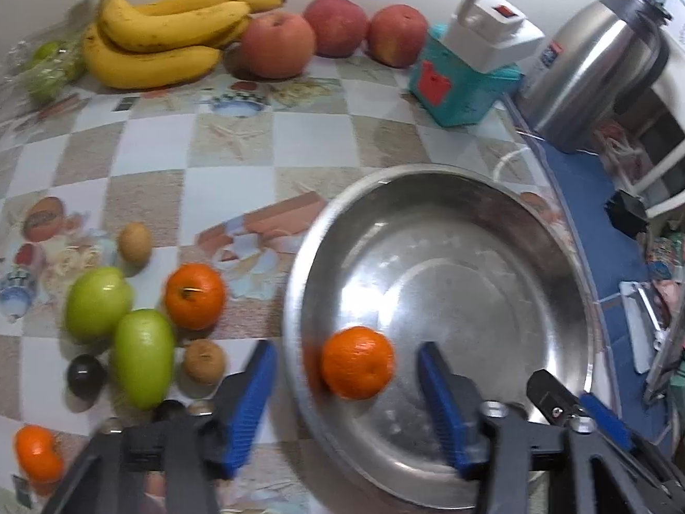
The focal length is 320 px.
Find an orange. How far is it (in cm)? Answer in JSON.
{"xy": [356, 360], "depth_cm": 15.3}
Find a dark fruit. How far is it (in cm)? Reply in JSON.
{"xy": [85, 374], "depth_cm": 12.5}
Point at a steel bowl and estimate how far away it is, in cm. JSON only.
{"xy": [416, 254], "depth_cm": 22.3}
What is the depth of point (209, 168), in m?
0.213
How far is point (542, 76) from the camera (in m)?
0.302
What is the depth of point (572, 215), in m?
0.291
